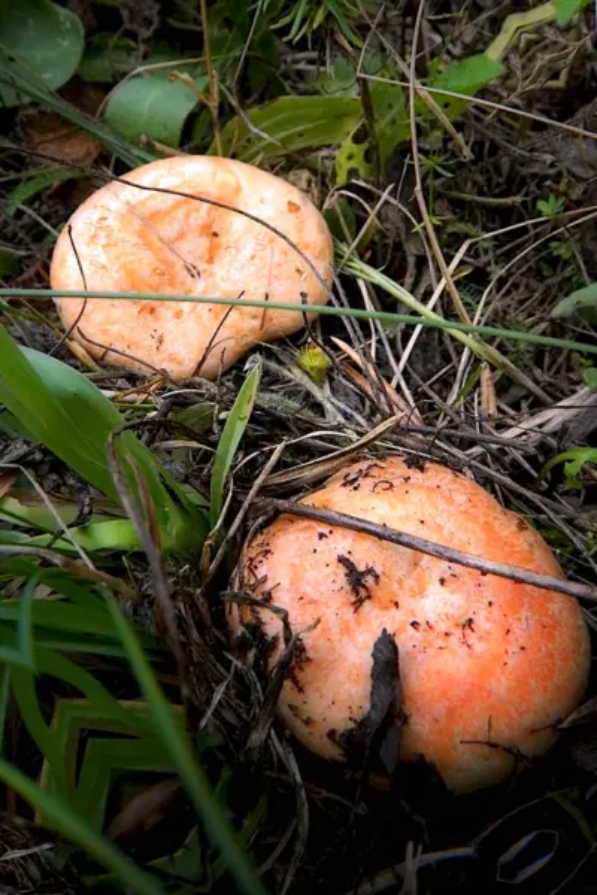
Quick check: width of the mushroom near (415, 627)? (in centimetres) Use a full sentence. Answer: For the mushroom near (415, 627), the width is 7.1 centimetres.
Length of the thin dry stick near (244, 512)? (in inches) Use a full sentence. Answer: Taking its longest dimension, the thin dry stick near (244, 512) measures about 1.4 inches.
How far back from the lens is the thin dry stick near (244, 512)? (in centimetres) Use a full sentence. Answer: The thin dry stick near (244, 512) appears at a camera distance of 27.7 centimetres.
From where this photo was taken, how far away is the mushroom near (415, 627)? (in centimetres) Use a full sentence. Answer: The depth of the mushroom near (415, 627) is 25.5 centimetres.
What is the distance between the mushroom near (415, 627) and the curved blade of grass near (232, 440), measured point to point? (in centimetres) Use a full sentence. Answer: Measured in 3D, the distance from the mushroom near (415, 627) to the curved blade of grass near (232, 440) is 5.7 centimetres.
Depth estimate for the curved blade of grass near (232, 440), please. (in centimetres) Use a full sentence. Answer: The depth of the curved blade of grass near (232, 440) is 27.7 centimetres.
